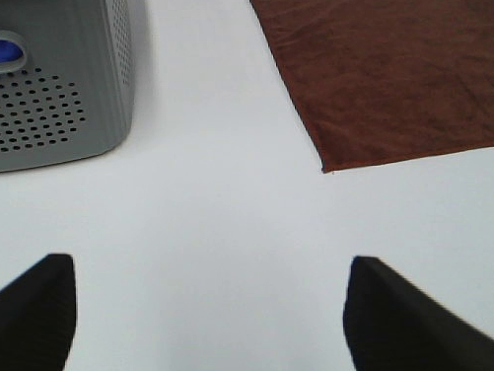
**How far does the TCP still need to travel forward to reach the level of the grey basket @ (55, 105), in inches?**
Around 11.7in forward.

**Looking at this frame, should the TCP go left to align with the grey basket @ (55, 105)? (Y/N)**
Y

